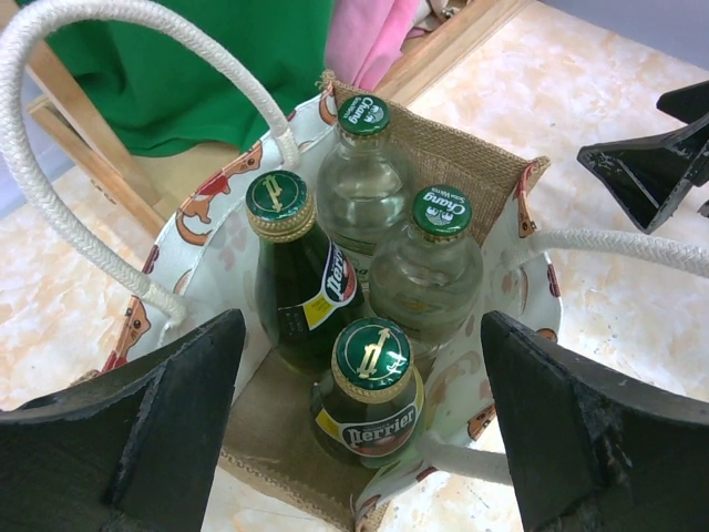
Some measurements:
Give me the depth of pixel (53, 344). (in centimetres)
34.1 cm.
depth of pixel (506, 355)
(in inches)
4.8 in.
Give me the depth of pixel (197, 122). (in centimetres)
40.4 cm.
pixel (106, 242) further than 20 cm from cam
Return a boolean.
True
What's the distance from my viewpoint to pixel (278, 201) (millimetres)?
171 mm.
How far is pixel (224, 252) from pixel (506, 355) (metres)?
0.182 m.
